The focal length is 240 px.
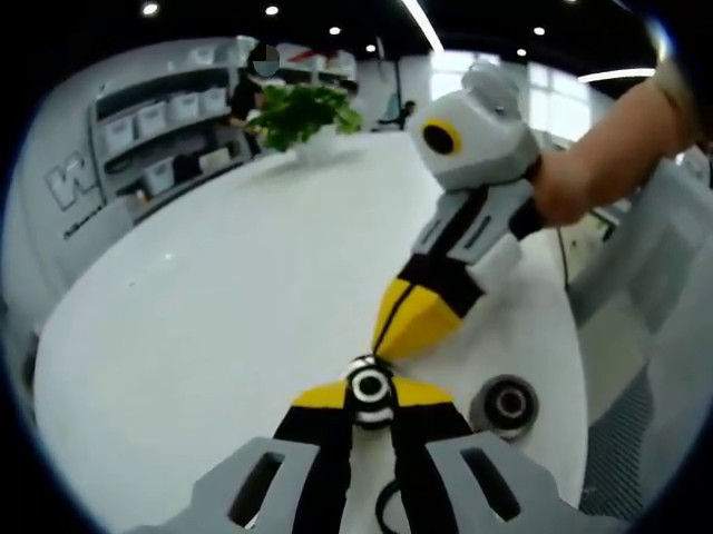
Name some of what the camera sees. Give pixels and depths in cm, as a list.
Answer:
- metal wheel (369,385): 12.1 cm
- table (222,290): 22.7 cm

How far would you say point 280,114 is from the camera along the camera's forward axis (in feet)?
1.76

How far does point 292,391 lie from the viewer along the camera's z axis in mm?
139

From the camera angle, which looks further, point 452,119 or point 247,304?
point 247,304

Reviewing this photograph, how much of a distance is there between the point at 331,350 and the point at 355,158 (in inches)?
27.25

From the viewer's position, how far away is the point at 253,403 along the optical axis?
0.427 ft

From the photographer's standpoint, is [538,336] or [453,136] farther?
[538,336]

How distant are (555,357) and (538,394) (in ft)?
0.12

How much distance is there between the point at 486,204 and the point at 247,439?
0.21m

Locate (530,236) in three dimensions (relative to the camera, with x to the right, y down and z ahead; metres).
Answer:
(0.227, -0.051, 0.265)

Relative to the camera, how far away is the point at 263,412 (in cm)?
12.5

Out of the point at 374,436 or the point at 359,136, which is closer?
the point at 374,436

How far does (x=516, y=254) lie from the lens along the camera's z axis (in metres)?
0.10

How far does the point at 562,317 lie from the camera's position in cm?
15.8

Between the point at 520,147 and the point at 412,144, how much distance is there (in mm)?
965

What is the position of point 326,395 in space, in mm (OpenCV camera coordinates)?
(-17, 53, 92)

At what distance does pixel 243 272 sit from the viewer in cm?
25.2

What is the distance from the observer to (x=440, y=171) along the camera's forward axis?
14.9 centimetres
